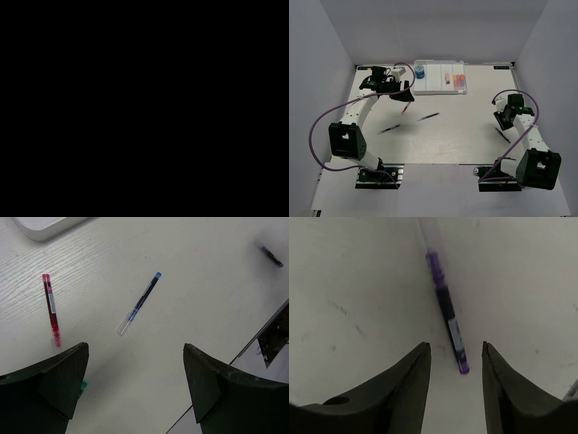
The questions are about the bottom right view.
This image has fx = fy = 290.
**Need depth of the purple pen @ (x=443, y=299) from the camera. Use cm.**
20.6 cm

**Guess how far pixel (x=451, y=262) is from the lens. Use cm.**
19.8 cm

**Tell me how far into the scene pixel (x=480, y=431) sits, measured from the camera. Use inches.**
12.0 in

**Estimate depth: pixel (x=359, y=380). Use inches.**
9.8 in

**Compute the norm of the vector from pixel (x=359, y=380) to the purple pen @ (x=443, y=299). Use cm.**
10.5 cm

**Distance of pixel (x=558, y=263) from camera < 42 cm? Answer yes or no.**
yes

